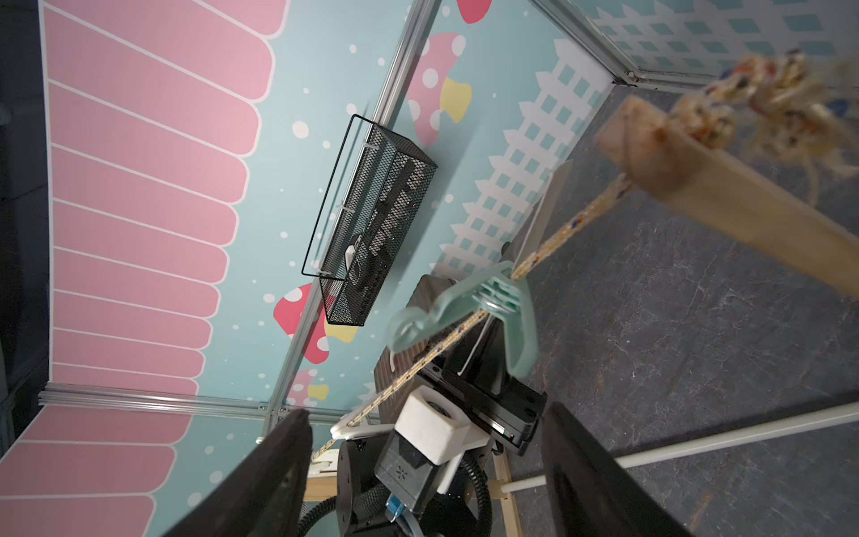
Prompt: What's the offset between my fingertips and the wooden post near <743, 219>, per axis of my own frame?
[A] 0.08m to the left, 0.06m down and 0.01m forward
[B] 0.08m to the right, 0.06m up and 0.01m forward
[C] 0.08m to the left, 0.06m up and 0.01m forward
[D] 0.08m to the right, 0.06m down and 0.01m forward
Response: [B] 0.08m to the right, 0.06m up and 0.01m forward

